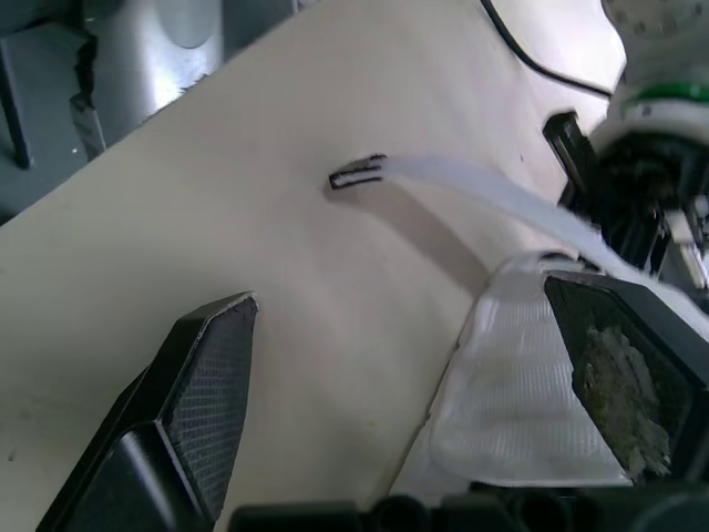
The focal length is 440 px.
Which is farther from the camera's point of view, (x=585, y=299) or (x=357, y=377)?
(x=357, y=377)

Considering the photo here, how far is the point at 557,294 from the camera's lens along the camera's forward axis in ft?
0.315

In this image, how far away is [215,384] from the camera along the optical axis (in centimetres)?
7.6

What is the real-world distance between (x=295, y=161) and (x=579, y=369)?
9.2 cm

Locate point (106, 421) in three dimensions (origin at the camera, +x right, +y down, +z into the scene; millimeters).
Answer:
(-36, 22, 62)

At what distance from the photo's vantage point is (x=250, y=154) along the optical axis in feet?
0.390

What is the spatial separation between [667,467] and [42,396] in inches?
4.17

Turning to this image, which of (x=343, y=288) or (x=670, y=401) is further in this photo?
(x=343, y=288)

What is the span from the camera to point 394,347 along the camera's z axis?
0.465 feet

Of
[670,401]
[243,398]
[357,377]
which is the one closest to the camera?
[670,401]

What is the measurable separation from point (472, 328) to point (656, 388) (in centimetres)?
9.8

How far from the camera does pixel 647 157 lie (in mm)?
178

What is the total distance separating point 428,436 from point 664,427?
7.5cm

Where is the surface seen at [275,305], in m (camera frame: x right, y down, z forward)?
(-0.021, 0.010, 0.114)

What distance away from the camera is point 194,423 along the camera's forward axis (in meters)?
0.068

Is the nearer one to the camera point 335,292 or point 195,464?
point 195,464

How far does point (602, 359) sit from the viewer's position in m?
0.078

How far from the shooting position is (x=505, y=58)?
26.3 centimetres

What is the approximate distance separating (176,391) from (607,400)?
0.073m

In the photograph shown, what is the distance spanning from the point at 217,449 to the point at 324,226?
73 millimetres

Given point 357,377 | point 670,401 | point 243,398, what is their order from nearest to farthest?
point 670,401
point 243,398
point 357,377

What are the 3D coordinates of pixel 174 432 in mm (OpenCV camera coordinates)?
(-26, 24, 62)

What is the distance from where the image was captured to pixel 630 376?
0.070 m
